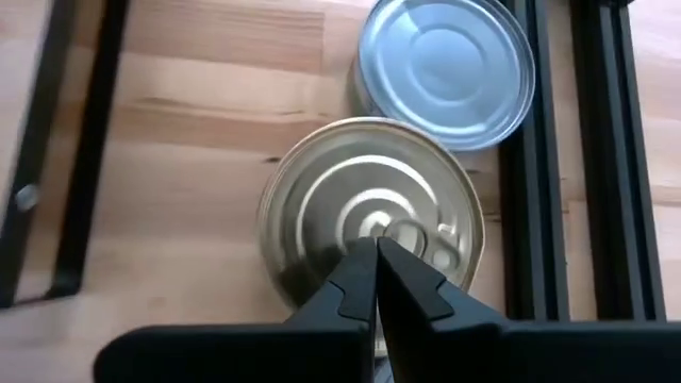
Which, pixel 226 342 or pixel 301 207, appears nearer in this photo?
pixel 226 342

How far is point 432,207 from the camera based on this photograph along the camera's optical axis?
0.131 metres

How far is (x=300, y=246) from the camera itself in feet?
0.400

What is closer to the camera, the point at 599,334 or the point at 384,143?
the point at 599,334

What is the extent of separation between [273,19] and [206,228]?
4.40 inches

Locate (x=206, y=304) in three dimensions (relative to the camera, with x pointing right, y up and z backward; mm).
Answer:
(-62, -50, -153)

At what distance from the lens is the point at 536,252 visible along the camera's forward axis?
16.7 centimetres

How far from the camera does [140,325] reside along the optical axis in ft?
0.483

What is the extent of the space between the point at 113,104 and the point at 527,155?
0.202 meters

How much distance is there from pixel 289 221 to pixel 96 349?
10.3cm

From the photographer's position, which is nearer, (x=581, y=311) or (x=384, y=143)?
(x=384, y=143)

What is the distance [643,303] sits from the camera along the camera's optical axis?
17.2 cm

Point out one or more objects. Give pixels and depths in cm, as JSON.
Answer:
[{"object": "gold tin", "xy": [369, 216], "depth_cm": 12.7}]

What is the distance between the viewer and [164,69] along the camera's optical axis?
16.6 centimetres

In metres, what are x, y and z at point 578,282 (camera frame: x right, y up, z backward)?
(0.125, -0.048, -0.183)

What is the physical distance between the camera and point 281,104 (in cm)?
17.3

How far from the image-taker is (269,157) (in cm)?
16.8

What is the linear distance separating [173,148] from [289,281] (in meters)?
0.091
